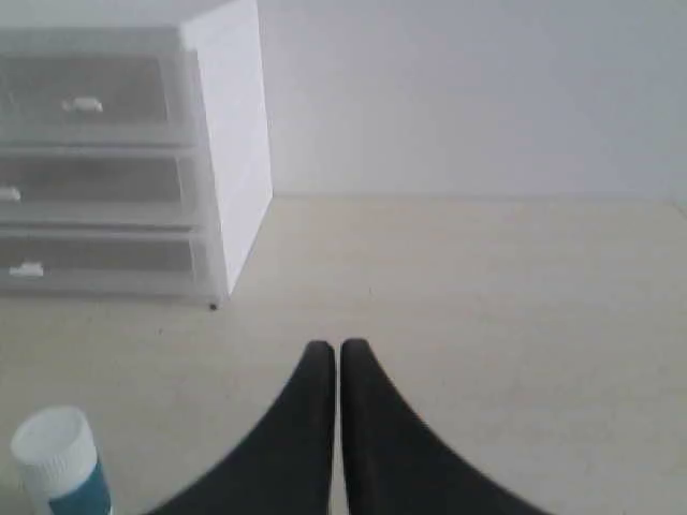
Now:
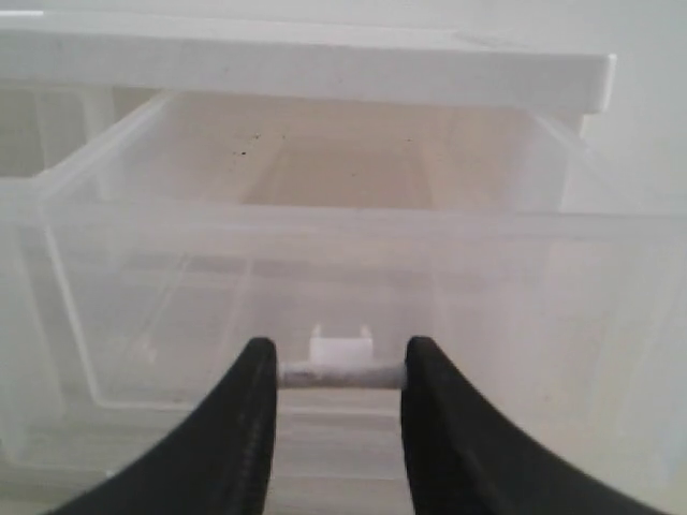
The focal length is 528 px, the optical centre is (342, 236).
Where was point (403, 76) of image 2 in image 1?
[89, 48]
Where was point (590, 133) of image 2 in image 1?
[339, 67]
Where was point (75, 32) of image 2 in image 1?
out of view
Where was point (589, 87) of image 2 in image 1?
[170, 49]
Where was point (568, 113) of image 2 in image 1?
[166, 61]
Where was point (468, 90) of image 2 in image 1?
[119, 53]
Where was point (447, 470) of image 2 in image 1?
on the gripper
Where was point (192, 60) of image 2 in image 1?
out of view
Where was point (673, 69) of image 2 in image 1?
[382, 19]
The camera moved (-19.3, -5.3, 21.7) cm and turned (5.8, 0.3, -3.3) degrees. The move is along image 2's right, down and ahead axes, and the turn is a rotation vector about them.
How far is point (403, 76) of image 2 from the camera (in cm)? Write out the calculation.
Match in image 1: (89, 48)
Lens distortion: small
With the camera's turn undone = (89, 48) rotated by (-5.8, -0.3, 3.3) degrees = (103, 92)
Parallax in x = 103 - 403 = -300 px
Pixels from centre = 103 - 342 = -239 px
Depth = (focal length · move right - pixels from centre · move ahead) / parallax = (528 · (-19.3) - (-239) · 21.7) / (-300) = (-10190.4 - (-5186.3)) / (-300) = -5004.1 / (-300) = 16.7 cm
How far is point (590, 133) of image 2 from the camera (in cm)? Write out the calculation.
Match in image 1: (339, 67)
Lens distortion: small
With the camera's turn undone = (339, 67) rotated by (-5.8, -0.3, 3.3) degrees = (344, 124)
Parallax in x = 344 - 590 = -246 px
Pixels from centre = 344 - 342 = 2 px
Depth = (focal length · move right - pixels from centre · move ahead) / parallax = (528 · (-19.3) - 2 · 21.7) / (-246) = (-10190.4 - 43.4) / (-246) = -10233.8 / (-246) = 41.6 cm
